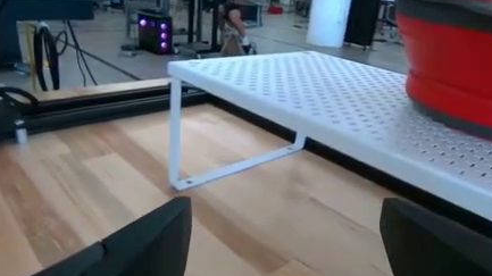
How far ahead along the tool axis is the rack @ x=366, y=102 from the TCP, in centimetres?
18.8 centimetres.
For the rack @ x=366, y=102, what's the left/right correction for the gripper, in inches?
3.1 inches to the right.
